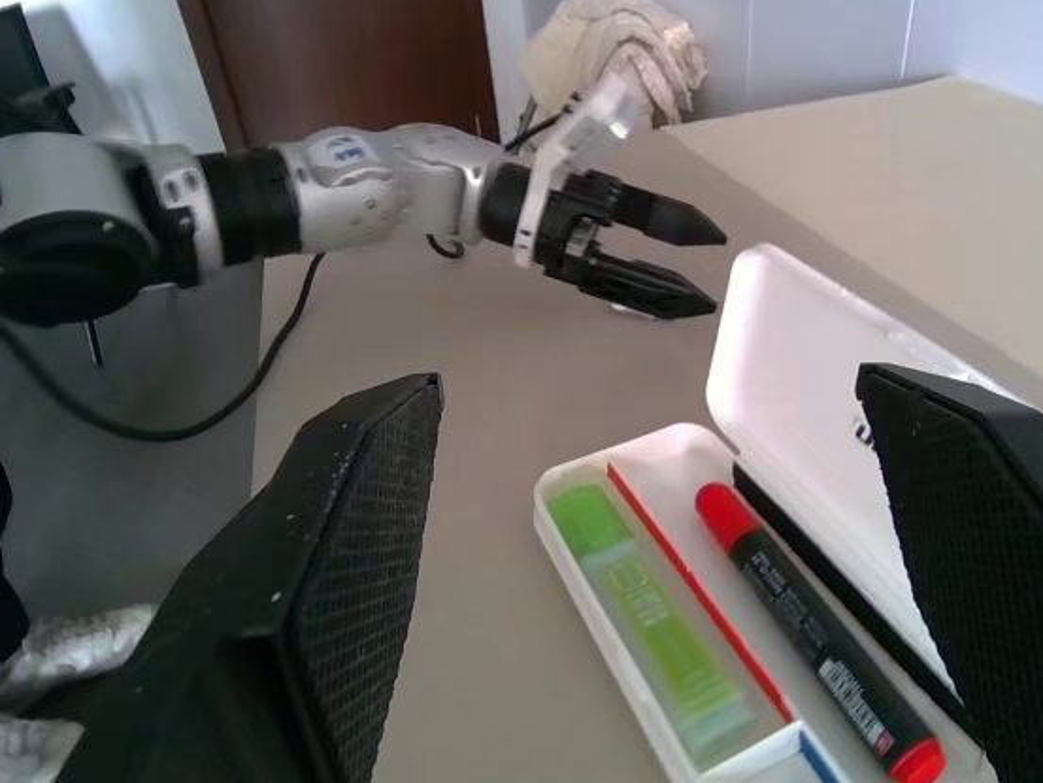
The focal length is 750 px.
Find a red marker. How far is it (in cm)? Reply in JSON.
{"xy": [908, 749], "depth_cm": 23.0}
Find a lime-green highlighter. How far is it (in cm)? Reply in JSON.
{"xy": [706, 706], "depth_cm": 24.4}
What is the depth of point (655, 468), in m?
0.347
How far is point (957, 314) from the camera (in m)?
0.473
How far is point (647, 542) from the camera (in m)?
0.308
